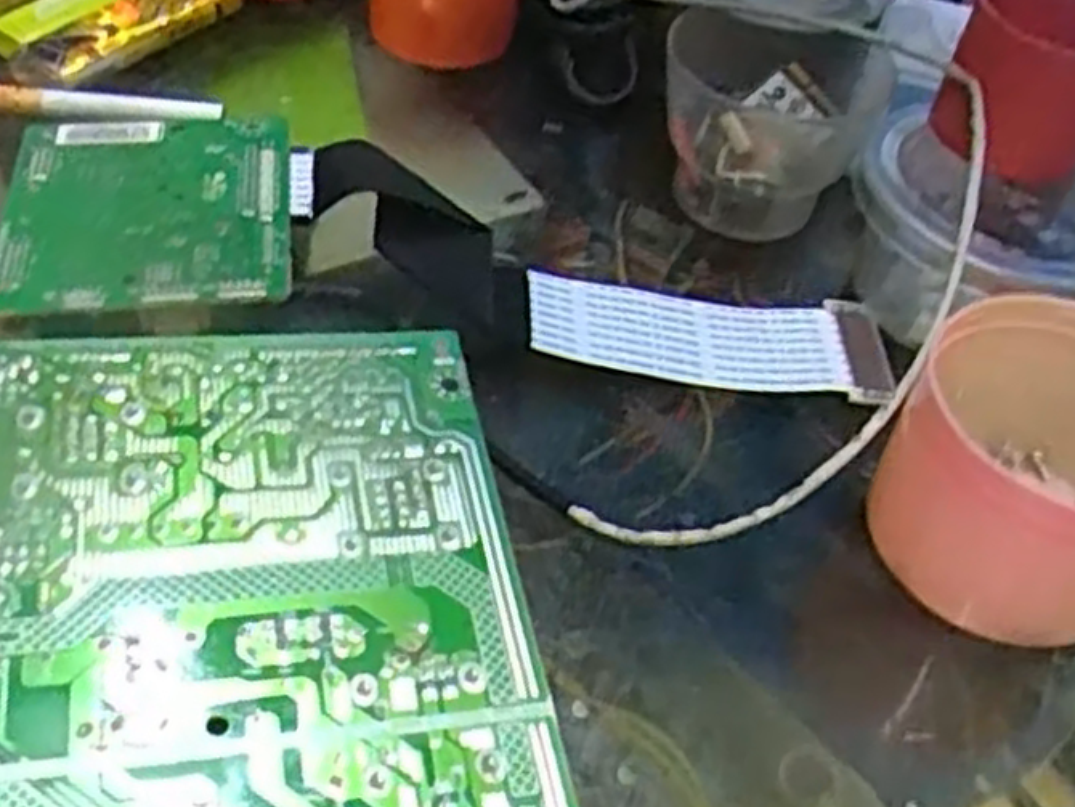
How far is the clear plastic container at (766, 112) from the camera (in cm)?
34.9
